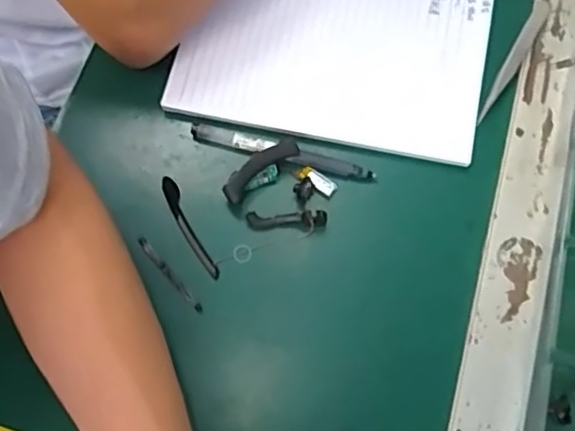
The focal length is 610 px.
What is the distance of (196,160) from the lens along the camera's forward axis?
1.346ft

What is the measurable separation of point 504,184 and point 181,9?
0.238m

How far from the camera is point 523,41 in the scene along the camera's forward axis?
17.35 inches

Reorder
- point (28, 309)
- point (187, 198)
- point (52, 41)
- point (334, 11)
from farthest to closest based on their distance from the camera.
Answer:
1. point (52, 41)
2. point (334, 11)
3. point (187, 198)
4. point (28, 309)

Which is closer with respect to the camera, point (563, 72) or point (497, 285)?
point (497, 285)

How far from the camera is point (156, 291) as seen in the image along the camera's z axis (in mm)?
379

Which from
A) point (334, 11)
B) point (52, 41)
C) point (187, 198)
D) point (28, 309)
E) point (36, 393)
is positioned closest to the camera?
point (28, 309)

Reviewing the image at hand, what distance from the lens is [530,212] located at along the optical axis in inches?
15.77

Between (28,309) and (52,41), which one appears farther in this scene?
(52,41)

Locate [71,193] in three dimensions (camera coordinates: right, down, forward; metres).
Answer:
(-0.119, -0.012, 0.331)

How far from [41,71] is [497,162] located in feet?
1.494

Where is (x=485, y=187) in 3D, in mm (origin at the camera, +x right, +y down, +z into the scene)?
(129, -18, 404)

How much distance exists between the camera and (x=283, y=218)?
394mm

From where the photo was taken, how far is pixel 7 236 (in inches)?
12.51

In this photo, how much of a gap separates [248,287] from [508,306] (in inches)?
6.30

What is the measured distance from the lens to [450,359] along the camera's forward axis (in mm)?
368

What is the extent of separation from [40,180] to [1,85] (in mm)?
49

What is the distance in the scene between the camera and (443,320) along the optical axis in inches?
14.82

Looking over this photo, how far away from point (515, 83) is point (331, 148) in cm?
14.0

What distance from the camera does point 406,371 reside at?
1.200ft

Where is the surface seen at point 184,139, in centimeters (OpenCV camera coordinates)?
(-7.1, -5.2, 41.4)

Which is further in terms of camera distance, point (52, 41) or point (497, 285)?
point (52, 41)

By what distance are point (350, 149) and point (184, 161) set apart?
0.111 m
